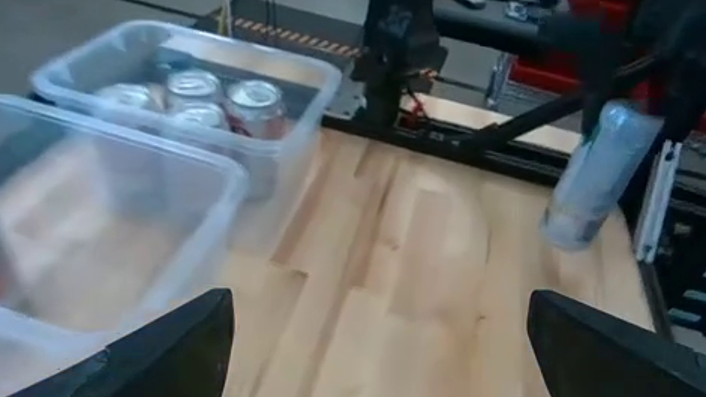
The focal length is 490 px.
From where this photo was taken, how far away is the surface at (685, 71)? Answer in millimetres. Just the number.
455
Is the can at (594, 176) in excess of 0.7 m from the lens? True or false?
false
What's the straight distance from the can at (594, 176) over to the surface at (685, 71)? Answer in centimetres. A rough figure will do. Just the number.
14
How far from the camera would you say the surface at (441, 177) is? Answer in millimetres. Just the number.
667
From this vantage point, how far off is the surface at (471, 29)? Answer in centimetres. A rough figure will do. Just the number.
103
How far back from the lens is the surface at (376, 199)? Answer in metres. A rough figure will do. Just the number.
0.61
